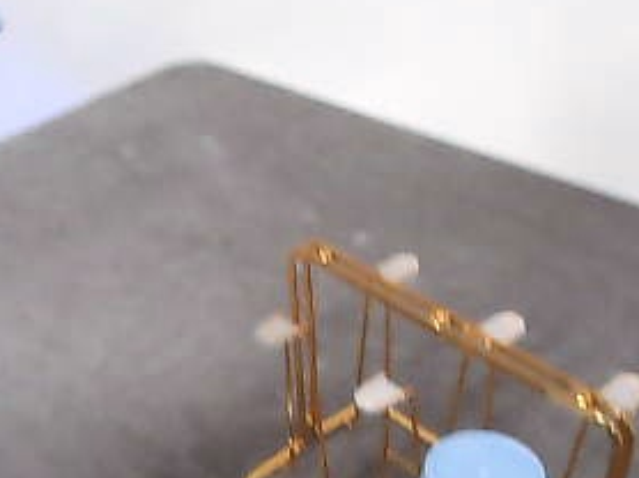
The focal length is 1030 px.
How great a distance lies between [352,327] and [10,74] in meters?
0.921

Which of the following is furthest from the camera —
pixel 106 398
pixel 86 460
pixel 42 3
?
pixel 42 3

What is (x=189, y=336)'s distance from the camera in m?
0.809

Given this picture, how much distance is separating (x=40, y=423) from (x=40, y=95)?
0.874 metres

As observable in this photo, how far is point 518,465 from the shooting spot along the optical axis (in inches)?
19.32

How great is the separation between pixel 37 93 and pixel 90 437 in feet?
2.953

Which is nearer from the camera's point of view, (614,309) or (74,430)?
(74,430)

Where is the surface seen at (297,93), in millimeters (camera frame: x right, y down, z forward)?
(-25, -159, 1167)

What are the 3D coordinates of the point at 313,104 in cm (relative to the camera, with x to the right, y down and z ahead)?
(-0.7, -14.3, 113.8)

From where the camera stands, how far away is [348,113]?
1.121m

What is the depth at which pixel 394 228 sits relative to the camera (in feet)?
3.064

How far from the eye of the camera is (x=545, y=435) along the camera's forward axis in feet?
2.356

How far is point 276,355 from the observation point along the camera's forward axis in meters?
0.791

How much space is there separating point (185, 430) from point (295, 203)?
313 mm

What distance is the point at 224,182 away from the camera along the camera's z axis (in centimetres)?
100.3

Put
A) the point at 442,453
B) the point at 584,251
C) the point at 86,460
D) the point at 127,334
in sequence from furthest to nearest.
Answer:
1. the point at 584,251
2. the point at 127,334
3. the point at 86,460
4. the point at 442,453

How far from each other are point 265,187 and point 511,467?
55.1 centimetres

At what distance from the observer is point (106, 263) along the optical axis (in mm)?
891

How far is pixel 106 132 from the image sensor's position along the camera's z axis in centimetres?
109.2

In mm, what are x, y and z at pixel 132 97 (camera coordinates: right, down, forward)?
(-208, -157, 1161)

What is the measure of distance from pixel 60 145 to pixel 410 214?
0.375 meters

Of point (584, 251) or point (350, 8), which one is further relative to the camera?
point (350, 8)

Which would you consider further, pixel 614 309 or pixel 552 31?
pixel 552 31
